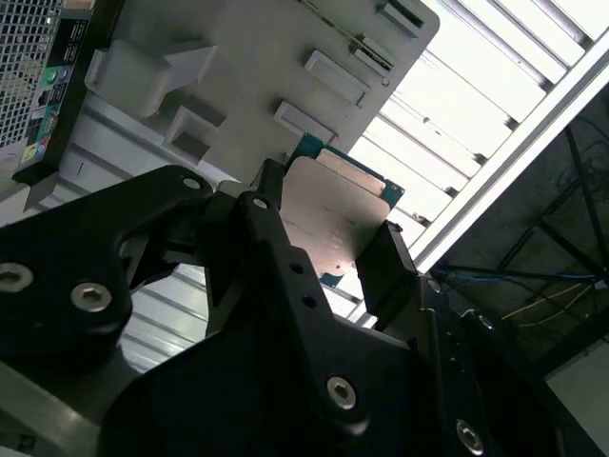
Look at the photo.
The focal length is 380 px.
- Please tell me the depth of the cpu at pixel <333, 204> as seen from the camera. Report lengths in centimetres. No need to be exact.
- 14 centimetres or so.
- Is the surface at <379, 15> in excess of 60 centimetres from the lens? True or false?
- False.
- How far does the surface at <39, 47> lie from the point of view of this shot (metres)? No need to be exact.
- It's 0.25 metres away.
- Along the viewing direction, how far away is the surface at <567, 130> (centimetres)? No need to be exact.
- That's 113 centimetres.
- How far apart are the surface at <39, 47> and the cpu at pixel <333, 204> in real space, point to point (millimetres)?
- That's roughly 241 millimetres.
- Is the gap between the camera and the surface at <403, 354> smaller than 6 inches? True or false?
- True.
